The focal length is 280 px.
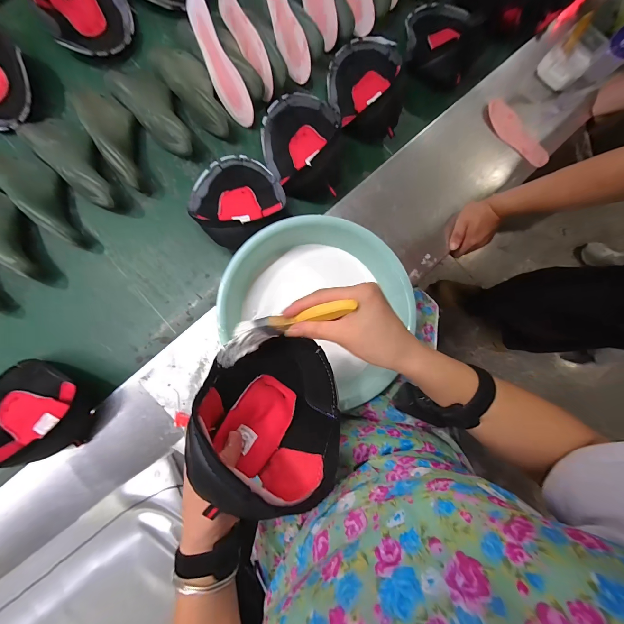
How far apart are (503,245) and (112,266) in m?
1.545

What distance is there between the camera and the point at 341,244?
1.594 feet

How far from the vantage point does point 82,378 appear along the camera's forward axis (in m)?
0.474

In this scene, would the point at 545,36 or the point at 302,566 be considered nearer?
the point at 302,566

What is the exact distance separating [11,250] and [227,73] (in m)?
0.523

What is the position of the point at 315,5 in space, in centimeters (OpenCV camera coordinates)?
(0.7, -67.4, 61.5)

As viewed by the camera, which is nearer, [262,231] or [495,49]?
[262,231]

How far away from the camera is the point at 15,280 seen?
540 mm

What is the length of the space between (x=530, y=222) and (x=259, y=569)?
1.720 meters

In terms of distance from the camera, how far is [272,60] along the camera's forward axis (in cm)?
56.4

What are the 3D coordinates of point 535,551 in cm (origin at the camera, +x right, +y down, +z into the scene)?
(13.4, 14.4, 16.8)

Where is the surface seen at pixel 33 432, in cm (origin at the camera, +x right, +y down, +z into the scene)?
(-45.9, 19.8, 46.1)

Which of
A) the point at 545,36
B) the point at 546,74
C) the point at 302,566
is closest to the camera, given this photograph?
the point at 302,566

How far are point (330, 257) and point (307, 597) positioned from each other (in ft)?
1.533

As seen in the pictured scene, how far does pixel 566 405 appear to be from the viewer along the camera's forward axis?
3.797 feet

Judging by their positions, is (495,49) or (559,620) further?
(495,49)

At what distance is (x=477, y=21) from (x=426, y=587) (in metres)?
0.965

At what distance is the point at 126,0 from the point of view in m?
0.594

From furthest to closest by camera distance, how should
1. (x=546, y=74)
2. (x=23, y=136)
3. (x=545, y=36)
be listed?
(x=545, y=36)
(x=546, y=74)
(x=23, y=136)

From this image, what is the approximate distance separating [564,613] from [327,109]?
2.245 feet

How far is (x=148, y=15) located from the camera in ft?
1.988

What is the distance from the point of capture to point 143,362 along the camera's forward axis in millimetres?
528

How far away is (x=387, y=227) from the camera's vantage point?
588mm
